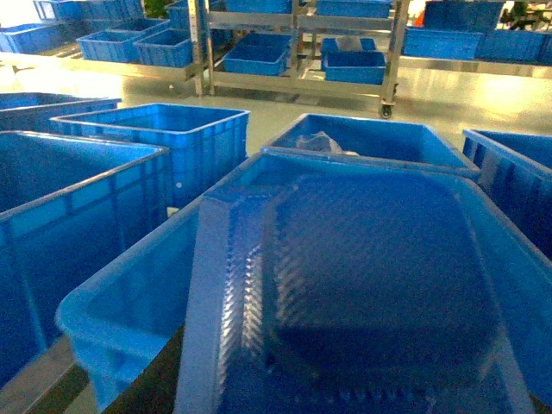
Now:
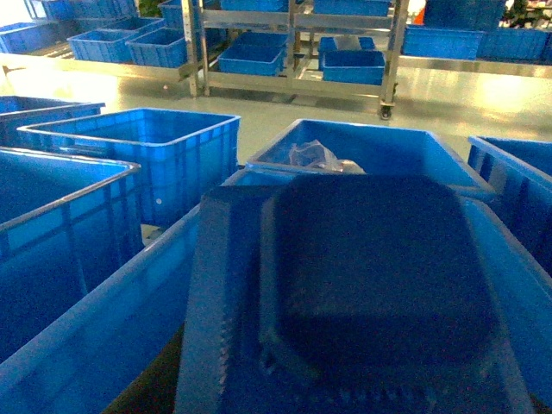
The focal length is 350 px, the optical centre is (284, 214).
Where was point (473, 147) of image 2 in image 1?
[467, 139]
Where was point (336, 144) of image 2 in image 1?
[340, 136]
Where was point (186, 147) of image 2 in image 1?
[203, 136]
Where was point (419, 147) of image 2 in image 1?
[417, 138]
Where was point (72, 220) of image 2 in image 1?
[117, 190]
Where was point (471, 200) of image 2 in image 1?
[461, 179]
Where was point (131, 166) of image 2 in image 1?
[160, 148]
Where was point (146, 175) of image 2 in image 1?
[169, 160]
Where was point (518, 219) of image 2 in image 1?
[505, 200]
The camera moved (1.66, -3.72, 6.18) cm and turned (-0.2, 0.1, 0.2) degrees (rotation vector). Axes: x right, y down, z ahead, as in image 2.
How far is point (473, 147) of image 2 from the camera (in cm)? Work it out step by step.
Same point in image 1: (467, 139)
Lens distortion: small
With the camera's turn undone = (467, 139) rotated by (0.2, -0.1, -0.2) degrees = (466, 137)
Parallax in y = 137 - 147 = -10 px
Pixels from centre = 137 - 214 = -77 px
Depth = (focal length * move down - pixels from centre * move ahead) / parallax = (350 * (-3.72) - (-77) * 6.18) / (-10) = (-1302 - (-475.86)) / (-10) = -826.14 / (-10) = 82.6 cm
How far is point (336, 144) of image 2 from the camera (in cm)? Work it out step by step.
Same point in image 1: (340, 136)
Lens distortion: small
With the camera's turn undone = (340, 136) rotated by (0.2, -0.1, -0.2) degrees = (339, 135)
Parallax in y = 135 - 144 = -9 px, too small to triangulate
Estimated depth ≈ 91.8 cm
